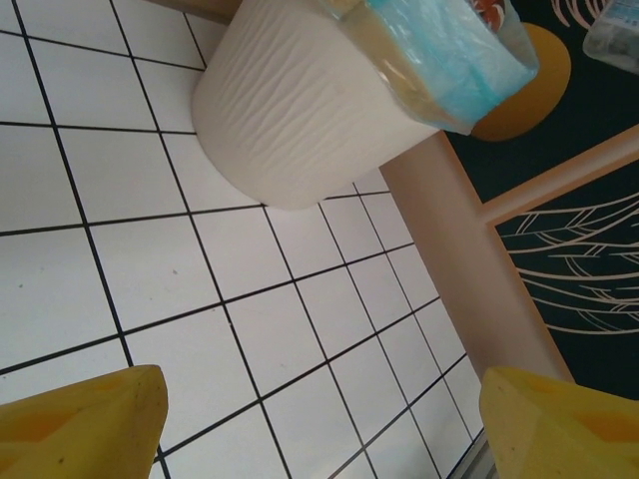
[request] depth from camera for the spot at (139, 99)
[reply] 42.8 cm
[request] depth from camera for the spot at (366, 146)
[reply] 37.8 cm
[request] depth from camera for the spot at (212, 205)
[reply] 43.4 cm
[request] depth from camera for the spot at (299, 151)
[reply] 39.5 cm
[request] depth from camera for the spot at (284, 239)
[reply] 48.4 cm
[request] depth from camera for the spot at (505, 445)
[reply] 8.2 cm
